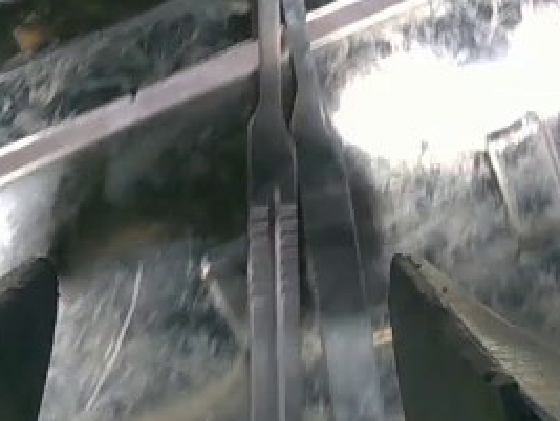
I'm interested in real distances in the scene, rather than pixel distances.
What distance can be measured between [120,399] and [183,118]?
6.2 centimetres

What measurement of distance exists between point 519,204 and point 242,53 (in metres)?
0.065

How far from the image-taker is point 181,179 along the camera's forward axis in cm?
15.5

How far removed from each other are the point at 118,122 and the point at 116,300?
0.037 meters

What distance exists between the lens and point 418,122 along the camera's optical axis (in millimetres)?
156

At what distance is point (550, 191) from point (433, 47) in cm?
4.0

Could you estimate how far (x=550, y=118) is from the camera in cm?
15.9

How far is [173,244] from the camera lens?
0.524 ft

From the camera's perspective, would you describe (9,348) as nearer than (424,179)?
Yes

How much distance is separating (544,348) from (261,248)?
2.80 inches

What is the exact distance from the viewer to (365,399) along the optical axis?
7.10 inches

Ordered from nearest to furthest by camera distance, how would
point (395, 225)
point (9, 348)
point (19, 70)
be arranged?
point (9, 348) < point (19, 70) < point (395, 225)

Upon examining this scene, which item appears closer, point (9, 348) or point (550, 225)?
point (9, 348)

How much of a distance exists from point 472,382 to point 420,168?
0.229 feet

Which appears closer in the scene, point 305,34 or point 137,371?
point 305,34

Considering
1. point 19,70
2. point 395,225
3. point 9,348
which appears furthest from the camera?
point 395,225

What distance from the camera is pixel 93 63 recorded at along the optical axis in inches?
5.64

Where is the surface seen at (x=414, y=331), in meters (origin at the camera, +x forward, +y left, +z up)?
(0.129, -0.021, -0.019)

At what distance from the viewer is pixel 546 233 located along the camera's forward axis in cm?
17.0

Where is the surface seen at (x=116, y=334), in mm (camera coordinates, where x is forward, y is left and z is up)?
(166, 33, -24)

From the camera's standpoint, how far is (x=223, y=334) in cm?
16.9

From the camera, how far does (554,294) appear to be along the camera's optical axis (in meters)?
0.176

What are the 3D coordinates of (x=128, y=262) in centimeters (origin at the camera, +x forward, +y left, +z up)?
(16.0, 2.9, -1.0)
